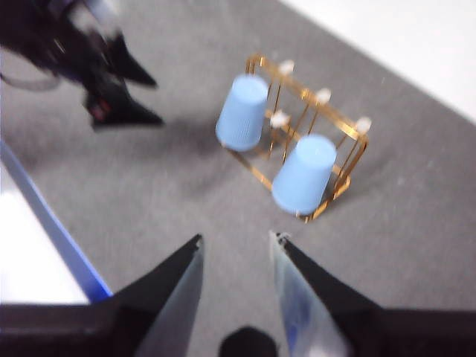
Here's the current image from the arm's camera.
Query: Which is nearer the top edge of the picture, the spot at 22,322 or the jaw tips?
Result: the jaw tips
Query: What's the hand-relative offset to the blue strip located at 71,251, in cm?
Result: 25.1 to the left, then 20.7 down, then 30.7 forward
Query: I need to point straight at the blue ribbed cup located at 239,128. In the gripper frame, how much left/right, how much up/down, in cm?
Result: 0.6 to the left, then 4.7 down
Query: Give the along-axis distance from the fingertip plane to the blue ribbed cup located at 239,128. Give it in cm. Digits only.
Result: 40.7
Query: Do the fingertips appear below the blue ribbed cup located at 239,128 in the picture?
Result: yes
